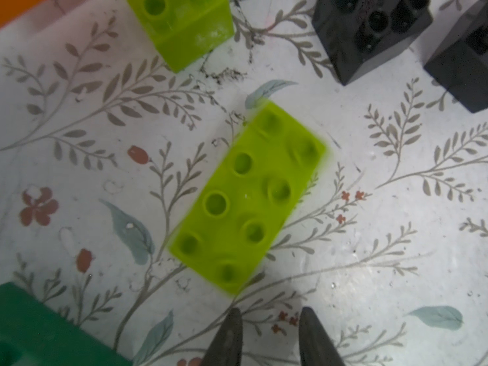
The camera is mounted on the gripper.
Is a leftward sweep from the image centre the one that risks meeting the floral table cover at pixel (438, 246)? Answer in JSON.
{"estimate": "no"}
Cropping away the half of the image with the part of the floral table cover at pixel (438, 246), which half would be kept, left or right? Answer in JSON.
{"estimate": "left"}
